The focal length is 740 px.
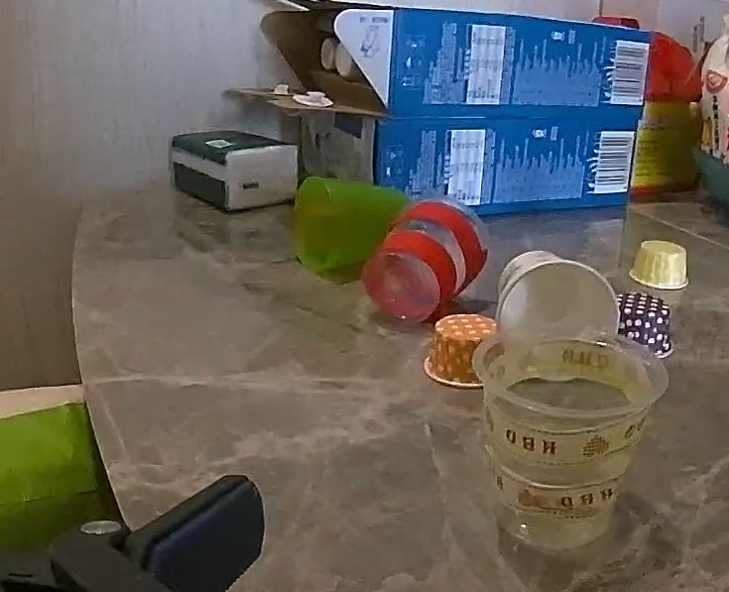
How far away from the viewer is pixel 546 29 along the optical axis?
0.684 metres

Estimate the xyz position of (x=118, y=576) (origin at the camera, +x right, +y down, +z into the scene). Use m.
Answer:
(-0.031, 0.034, 0.083)

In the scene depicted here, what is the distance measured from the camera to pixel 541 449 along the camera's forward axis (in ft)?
0.868

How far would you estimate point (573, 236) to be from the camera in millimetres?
687

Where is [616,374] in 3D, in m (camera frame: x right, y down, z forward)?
(0.101, 0.032, 0.284)

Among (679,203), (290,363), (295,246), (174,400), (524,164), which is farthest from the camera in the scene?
(679,203)

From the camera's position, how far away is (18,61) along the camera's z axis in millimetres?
745

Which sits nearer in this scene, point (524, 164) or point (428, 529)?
point (428, 529)

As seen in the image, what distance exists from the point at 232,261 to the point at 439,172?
22.2 cm

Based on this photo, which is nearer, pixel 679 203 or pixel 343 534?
pixel 343 534

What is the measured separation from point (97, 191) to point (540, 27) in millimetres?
527

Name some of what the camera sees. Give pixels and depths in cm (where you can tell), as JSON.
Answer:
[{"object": "tabletop", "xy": [263, 403], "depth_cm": 40.1}, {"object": "clear cup", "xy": [566, 437]}]

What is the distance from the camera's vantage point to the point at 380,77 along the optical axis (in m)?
0.645

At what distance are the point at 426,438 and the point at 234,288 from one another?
0.809ft

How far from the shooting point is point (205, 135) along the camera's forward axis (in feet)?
2.674

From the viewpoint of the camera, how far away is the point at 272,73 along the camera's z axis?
86.9cm

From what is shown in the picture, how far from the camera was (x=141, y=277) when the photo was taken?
1.913ft

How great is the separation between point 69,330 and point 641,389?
0.764m
